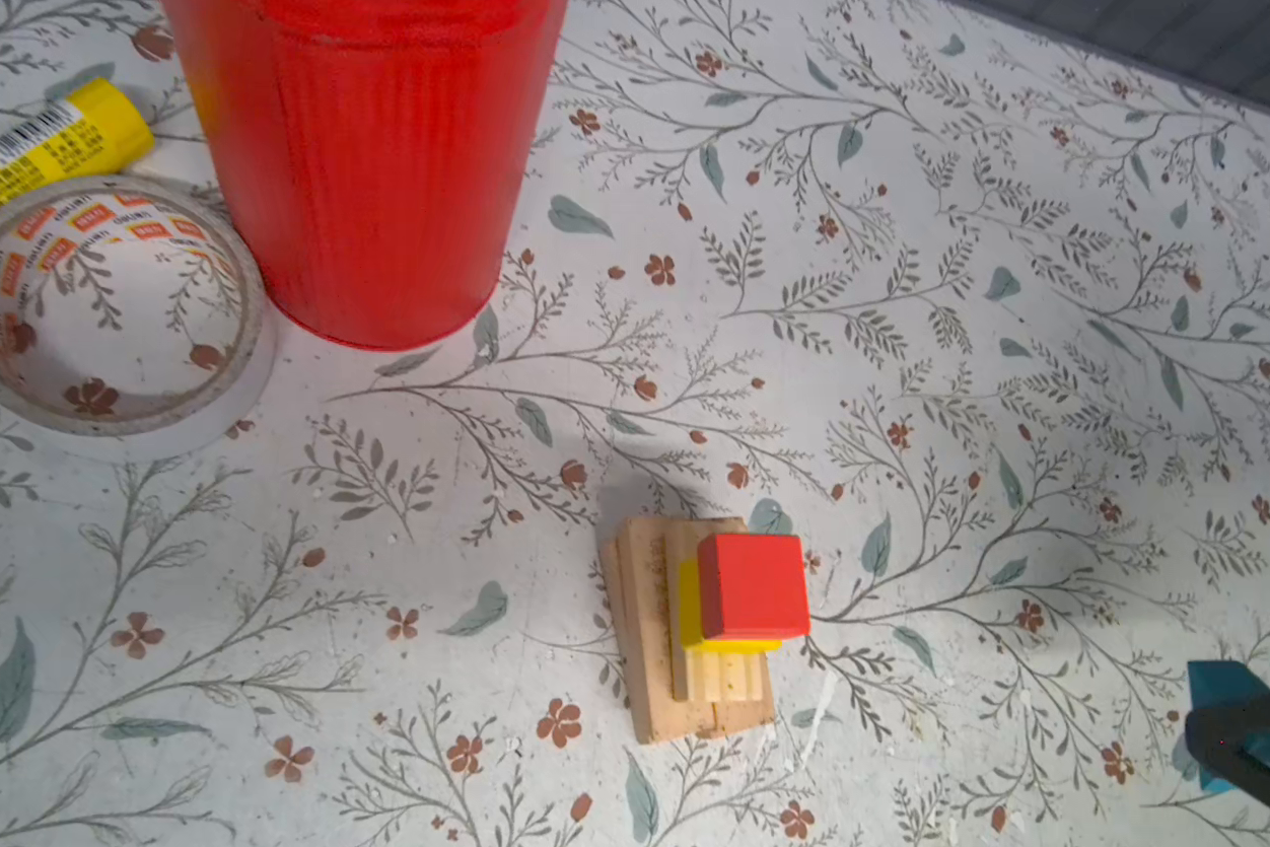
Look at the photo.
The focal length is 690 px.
Q: which one closer to camera, the tape roll or the red pencil cup?
A: The closer one is the red pencil cup.
Q: Say how far the red pencil cup near (364, 56) is from the tape roll near (115, 322).
A: Around 15.8 centimetres, point to point.
Q: To grasp the red block, what opening width is needed?
A: Approximately 3.4 centimetres.
